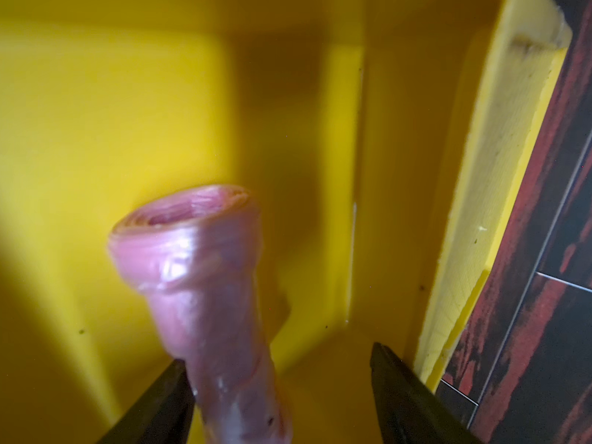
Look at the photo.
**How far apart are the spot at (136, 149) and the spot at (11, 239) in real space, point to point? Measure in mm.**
42 millimetres

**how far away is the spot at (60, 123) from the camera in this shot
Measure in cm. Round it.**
7 centimetres

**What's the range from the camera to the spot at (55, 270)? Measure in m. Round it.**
0.07 metres

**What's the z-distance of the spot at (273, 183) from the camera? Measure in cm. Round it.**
12 centimetres

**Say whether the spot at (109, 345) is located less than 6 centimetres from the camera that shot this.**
no

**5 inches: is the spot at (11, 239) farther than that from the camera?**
no

